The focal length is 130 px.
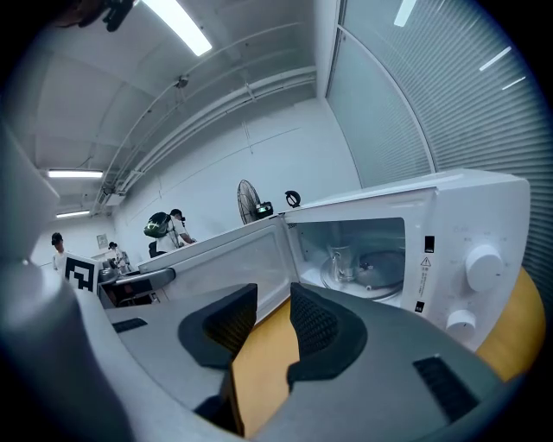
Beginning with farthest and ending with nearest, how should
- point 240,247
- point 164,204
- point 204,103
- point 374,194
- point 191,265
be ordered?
point 164,204
point 204,103
point 240,247
point 191,265
point 374,194

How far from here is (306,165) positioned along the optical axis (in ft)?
5.838

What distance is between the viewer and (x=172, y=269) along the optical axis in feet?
0.595

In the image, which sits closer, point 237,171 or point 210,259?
point 210,259

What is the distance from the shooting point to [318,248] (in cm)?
45.6

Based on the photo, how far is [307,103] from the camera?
167.3cm

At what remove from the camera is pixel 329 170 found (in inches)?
66.25

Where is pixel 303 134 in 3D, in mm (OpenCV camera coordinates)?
(450, -1245, 1744)

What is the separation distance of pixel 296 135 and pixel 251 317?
85.69 inches

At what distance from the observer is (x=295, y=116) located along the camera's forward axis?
5.739 feet

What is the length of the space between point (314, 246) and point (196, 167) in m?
2.671

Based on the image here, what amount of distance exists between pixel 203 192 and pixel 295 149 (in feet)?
5.868

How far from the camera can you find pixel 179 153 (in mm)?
2316

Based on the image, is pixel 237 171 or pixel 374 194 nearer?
pixel 374 194

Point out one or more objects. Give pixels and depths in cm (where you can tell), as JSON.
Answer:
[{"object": "turntable", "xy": [380, 268], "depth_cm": 27.3}, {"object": "clear glass cup", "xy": [340, 262]}]

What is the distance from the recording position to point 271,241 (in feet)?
1.143

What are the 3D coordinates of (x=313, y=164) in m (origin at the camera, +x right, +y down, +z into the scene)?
(0.563, -0.752, 1.747)
